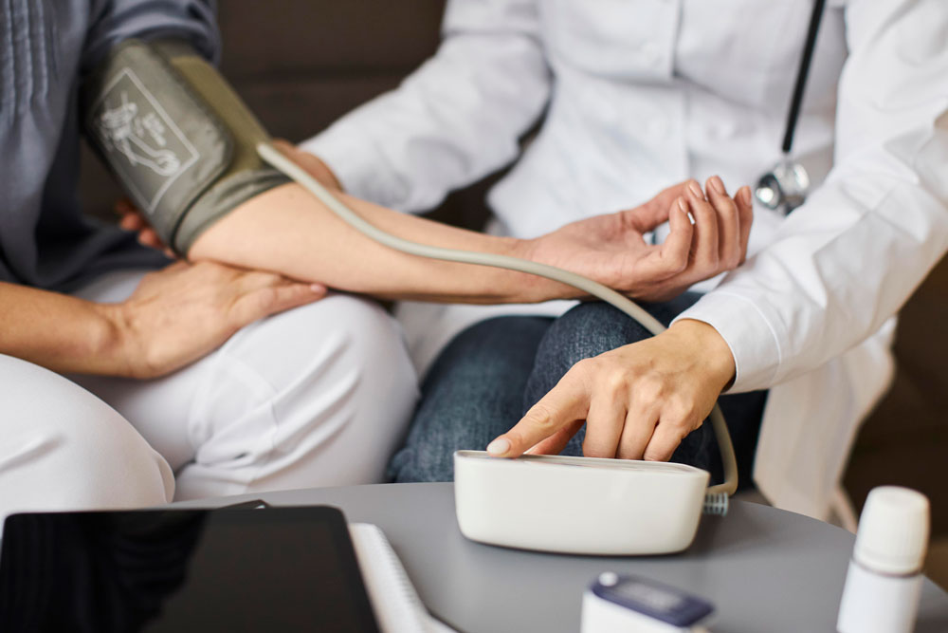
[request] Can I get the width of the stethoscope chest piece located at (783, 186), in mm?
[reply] Around 42 mm, I'd say.
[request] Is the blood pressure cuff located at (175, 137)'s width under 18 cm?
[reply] Yep
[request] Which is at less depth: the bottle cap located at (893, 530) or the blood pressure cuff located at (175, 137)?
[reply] The bottle cap is the nearer one.
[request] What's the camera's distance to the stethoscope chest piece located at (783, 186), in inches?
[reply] The stethoscope chest piece located at (783, 186) sits about 33.9 in away.
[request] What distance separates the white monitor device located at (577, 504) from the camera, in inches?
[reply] Around 21.5 in.
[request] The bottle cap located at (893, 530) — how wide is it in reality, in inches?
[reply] Around 1.2 in, I'd say.
